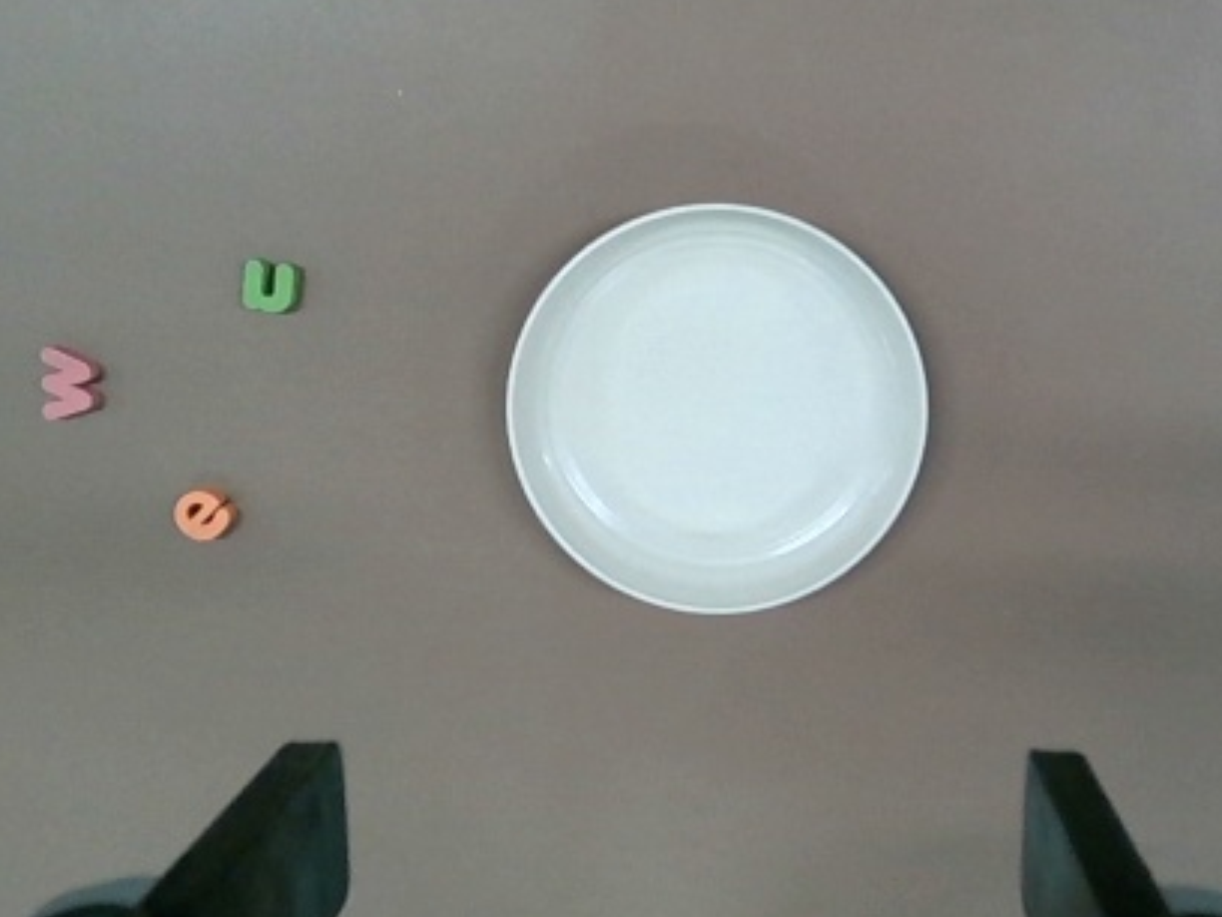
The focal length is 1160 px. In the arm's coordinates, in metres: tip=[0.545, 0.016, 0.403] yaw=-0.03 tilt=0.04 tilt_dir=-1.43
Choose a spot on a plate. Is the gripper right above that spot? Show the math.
Plate: at (720, 397)
Going straight down, the gripper lands at: (734, 348)
Error right in the image ≈ -0.007 m
Error up in the image ≈ -0.024 m
Image right, in the arm's axes = (cos(yaw), sin(yaw)) = (cos(-0.03), sin(-0.03)) = (1.000, -0.030)
Image up, in the arm's axes = (-sin(yaw), cos(yaw)) = (0.030, 1.000)
Move = error right × image right + error up × image up = -0.007 × (1.000, -0.030) + (-0.024) × (0.030, 1.000) = (-0.008, -0.024) m
New position = tip + move = (0.545, 0.016) + (-0.008, -0.024) = (0.537, -0.008) m
Length of the move = √((-0.008)² + (-0.024)²) = 0.025 m
Lined up (within 0.02 m)? 0.025 ≥ 0.02, so no
